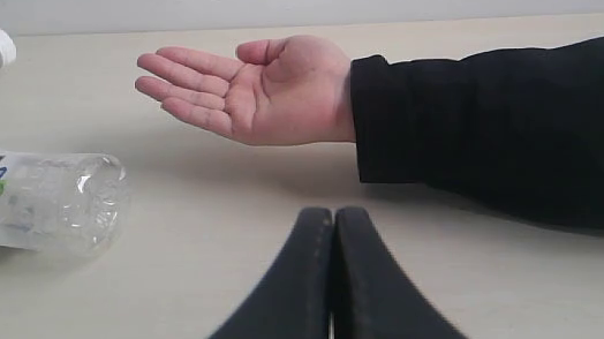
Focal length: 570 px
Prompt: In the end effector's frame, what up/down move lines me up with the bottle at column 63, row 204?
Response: Go 11.2 cm down.

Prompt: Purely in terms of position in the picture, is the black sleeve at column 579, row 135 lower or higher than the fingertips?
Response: The black sleeve at column 579, row 135 is higher in the picture.

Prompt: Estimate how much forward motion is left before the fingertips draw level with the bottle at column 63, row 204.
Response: Still 20.1 cm.

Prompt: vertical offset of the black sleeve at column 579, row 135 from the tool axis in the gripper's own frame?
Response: You'd move 6.6 cm down.

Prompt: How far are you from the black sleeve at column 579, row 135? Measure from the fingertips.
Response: 25.4 cm away.

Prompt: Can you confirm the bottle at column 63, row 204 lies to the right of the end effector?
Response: Nope

